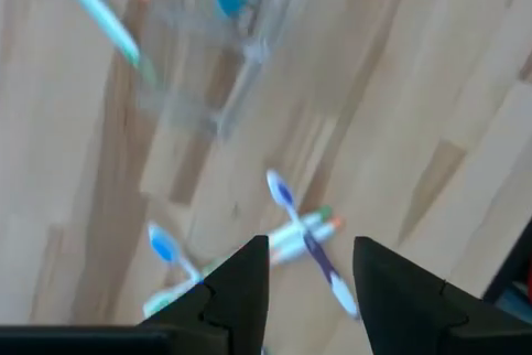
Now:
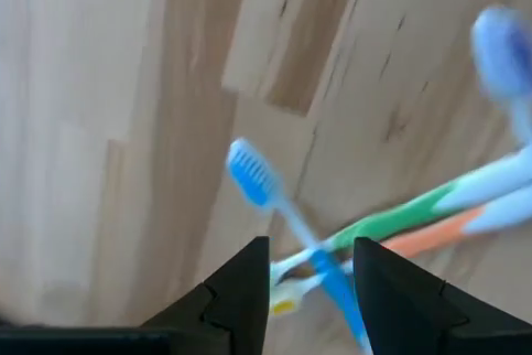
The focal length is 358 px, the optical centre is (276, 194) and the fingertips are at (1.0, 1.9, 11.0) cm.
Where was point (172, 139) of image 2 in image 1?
[103, 222]
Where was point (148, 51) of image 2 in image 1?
[87, 161]
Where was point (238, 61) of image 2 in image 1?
[149, 176]
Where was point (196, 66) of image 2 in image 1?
[121, 177]
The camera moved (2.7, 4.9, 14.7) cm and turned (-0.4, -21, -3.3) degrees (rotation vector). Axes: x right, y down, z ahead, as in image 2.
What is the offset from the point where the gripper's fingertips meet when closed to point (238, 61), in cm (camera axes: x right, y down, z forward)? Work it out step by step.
In image 1: (149, 176)
Lens distortion: small
With the camera's turn undone = (149, 176) rotated by (0.4, 21, 3.3) degrees = (286, 171)
Disparity in y = 171 - 61 = 110 px
Pixels from centre = 171 - 194 = -23 px
Depth = (focal length * move down - pixels from centre * move ahead) / disparity = (358 * 4.9 - (-23) * 14.7) / 110 = (1754.2 - (-338.1)) / 110 = 2092.3 / 110 = 19.0 cm
Right of the camera = (x - centre x) * depth / focal length = (238 - 276) * 19.0 / 358 = -2.0 cm
Down from the camera = (y - centre y) * depth / focal length = (61 - 194) * 19.0 / 358 = -7.1 cm
Offset = (right, down, depth) - fingertips = (-2.0, -7.1, 19.0) - (1.0, 1.9, 11.0) = (-3.0, -9.0, 8.0) cm
Between the fingers? no
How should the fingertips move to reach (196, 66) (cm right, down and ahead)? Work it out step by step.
In image 1: (121, 177)
Lens distortion: small
With the camera's turn undone = (121, 177) rotated by (0.4, 21, 3.3) degrees = (262, 171)
Disparity in y = 171 - 66 = 105 px
Pixels from centre = 171 - 194 = -23 px
Depth = (focal length * move down - pixels from centre * move ahead) / disparity = (358 * 4.9 - (-23) * 14.7) / 105 = (1754.2 - (-338.1)) / 105 = 2092.3 / 105 = 19.9 cm
Right of the camera = (x - centre x) * depth / focal length = (196 - 276) * 19.9 / 358 = -4.4 cm
Down from the camera = (y - centre y) * depth / focal length = (66 - 194) * 19.9 / 358 = -7.1 cm
Offset = (right, down, depth) - fingertips = (-4.4, -7.1, 19.9) - (1.0, 1.9, 11.0) = (-5.4, -9.0, 8.9) cm
Between the fingers? no
